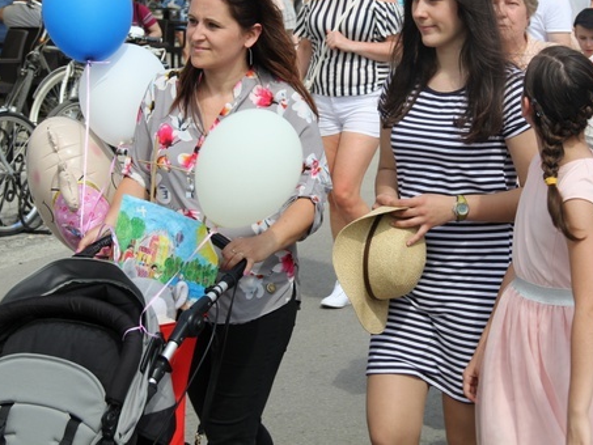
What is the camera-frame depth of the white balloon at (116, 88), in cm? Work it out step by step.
Edge pixels: (146, 47), (101, 139)
Physical size parallel to the image plane ≈ 34.4 cm
Size in the image = √((146 - 101)² + (139 - 47)²) = 102 px
Focal length ≈ 1260 px
Depth = focal length × physical size / size in the image = 1260 × 34.4 / 102 = 424.9 cm
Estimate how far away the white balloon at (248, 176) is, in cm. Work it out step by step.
Edge pixels: (248, 108), (248, 226)
Physical size parallel to the image plane ≈ 32.0 cm
Size in the image = 226 - 108 = 118 px
Depth = focal length × physical size / size in the image = 1260 × 32.0 / 118 = 341.7 cm
